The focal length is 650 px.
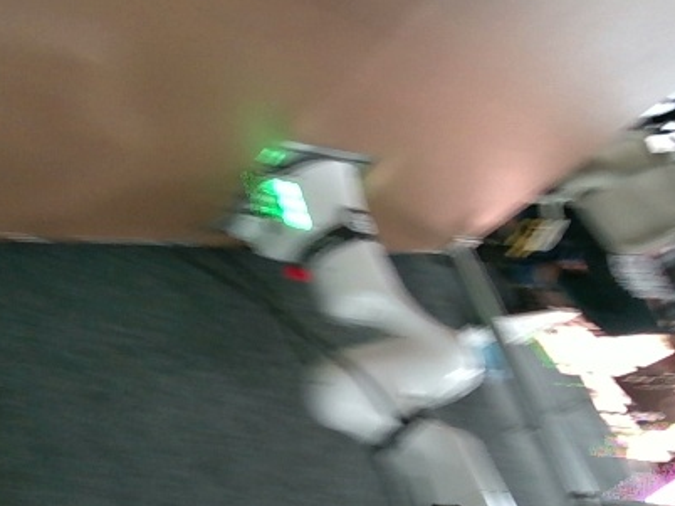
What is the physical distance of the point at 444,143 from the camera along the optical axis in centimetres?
115.0

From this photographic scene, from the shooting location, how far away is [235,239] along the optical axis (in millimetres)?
1160

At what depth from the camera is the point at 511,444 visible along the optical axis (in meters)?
1.552

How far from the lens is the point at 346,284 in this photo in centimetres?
94.1

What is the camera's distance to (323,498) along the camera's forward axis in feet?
3.474

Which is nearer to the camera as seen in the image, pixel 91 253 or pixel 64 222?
pixel 64 222

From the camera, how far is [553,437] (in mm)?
1558

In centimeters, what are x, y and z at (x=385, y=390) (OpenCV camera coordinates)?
(6.0, 17.6, 83.4)

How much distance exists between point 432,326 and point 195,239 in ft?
1.392

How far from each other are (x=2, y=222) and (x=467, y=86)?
2.292 feet

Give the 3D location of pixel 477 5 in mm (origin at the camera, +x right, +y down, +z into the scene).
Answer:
(176, -312, 849)

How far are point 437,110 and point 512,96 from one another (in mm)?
147

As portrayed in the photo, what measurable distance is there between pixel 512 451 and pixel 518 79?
895 mm

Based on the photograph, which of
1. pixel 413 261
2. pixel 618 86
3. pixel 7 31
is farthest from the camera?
pixel 413 261

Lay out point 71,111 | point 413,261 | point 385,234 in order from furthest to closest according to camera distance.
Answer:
point 413,261 > point 385,234 > point 71,111

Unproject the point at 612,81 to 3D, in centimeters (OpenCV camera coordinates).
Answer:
(47.8, -29.9, 119.0)

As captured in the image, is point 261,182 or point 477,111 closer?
point 261,182

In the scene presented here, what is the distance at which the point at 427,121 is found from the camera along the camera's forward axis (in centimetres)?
105.7

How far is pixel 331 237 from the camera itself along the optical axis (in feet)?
3.176

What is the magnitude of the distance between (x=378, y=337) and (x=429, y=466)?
313 millimetres

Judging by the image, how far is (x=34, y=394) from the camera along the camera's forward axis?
81.4 centimetres

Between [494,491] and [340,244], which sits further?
[340,244]

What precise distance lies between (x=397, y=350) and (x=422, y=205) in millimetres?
514
